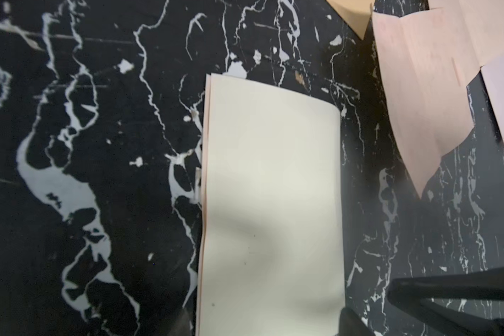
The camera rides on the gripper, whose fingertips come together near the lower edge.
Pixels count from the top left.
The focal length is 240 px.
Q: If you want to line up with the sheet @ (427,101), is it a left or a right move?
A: Aligning the TCP with the sheet @ (427,101) requires a shift to the right.
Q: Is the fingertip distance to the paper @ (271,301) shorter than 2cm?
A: no
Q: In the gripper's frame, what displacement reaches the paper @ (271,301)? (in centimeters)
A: Using the gripper's own axes, the move from the fingertips to the paper @ (271,301) is 0.3cm right, 3.0cm down and 3.2cm forward.
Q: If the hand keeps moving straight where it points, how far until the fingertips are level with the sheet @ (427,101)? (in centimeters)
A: To be level with the sheet @ (427,101), the gripper must still advance 19.4cm.
